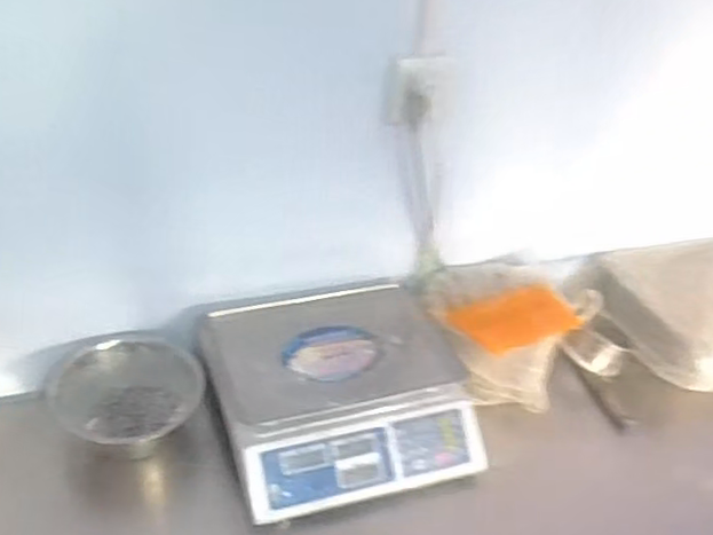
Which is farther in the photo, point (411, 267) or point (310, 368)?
point (411, 267)

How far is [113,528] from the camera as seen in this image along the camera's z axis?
3.241ft

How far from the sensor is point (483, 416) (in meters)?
1.123

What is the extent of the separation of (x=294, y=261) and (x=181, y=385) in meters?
0.313

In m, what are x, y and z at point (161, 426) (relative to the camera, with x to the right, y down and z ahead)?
(-0.274, 0.224, 1.014)

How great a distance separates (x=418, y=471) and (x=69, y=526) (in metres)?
0.481

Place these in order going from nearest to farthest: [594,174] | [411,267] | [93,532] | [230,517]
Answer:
[93,532] → [230,517] → [411,267] → [594,174]

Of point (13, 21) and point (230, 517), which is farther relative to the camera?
point (13, 21)

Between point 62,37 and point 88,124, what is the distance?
14.6 centimetres

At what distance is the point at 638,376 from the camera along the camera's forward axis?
1.260 m

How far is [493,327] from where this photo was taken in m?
1.127

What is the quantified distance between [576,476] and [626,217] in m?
1.094

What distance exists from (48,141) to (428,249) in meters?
0.706

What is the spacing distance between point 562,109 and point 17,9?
128.8cm

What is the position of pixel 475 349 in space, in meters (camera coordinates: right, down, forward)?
(0.170, 0.122, 1.083)

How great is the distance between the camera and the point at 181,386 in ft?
3.584

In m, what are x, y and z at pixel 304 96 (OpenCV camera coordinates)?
(-0.086, -0.274, 1.235)

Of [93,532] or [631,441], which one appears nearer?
[93,532]

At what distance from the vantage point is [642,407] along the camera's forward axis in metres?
1.237

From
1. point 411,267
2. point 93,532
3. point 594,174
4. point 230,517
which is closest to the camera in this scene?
point 93,532

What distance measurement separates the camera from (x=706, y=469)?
3.889 ft

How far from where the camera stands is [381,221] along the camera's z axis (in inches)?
46.28

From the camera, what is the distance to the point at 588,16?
1869 millimetres
